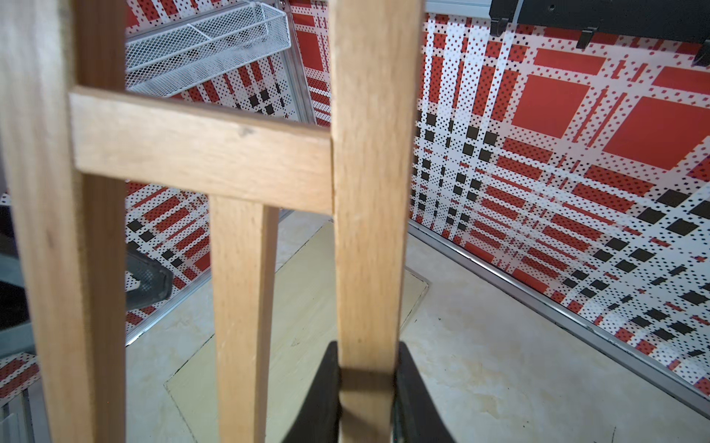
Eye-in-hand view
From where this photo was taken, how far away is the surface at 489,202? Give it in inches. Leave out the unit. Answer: 19.8
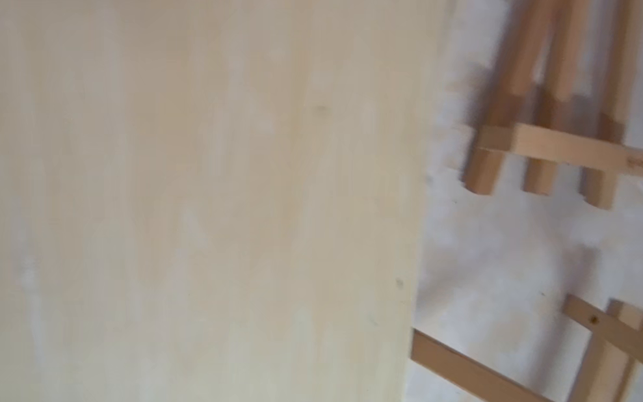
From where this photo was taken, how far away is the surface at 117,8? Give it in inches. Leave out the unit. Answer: 8.0
